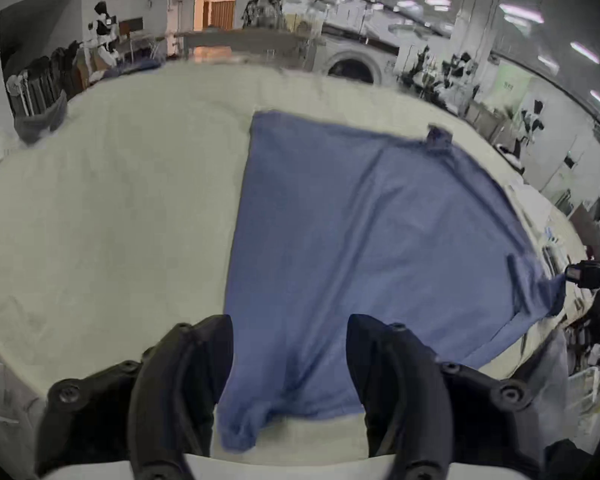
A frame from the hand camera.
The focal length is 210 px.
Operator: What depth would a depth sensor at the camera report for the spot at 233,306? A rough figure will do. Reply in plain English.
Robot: It's roughly 18 cm from the lens.
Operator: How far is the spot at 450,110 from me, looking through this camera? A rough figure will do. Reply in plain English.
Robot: The spot at 450,110 sits about 301 cm away.
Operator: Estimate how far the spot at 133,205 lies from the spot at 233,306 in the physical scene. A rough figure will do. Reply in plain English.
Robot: roughly 17 cm
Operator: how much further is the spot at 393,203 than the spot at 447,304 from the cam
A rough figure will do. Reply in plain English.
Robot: That's about 7 cm.
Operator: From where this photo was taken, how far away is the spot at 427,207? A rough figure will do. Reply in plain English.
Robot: Maybe 31 cm.
